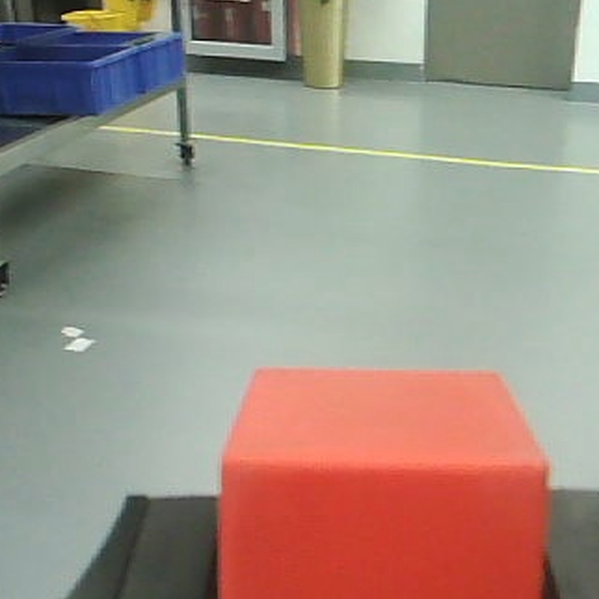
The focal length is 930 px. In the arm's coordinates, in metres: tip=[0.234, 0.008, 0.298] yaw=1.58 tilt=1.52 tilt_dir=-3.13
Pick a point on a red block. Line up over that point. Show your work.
Red block: pixel (384, 588)
Going straight down, the gripper lands at: (369, 537)
Error right in the picture ~ 0.002 m
Error up in the picture ~ -0.024 m
Picture right, in the arm's axes = (cos(yaw), sin(yaw)) = (cos(1.58), sin(1.58)) = (-0.009, 1.000)
Picture up, in the arm's axes = (-sin(yaw), cos(yaw)) = (-1.000, -0.009)
Move = error right * picture right + error up * picture up = 0.002 * (-0.009, 1.000) + (-0.024) * (-1.000, -0.009) = (0.024, 0.002) m
New position = tip + move = (0.234, 0.008) + (0.024, 0.002) = (0.258, 0.010) m
Length of the move = sqrt(0.024**2 + 0.002**2) = 0.024 m
Lined up before the move (within 0.02 m)? 0.024 >= 0.02, so no
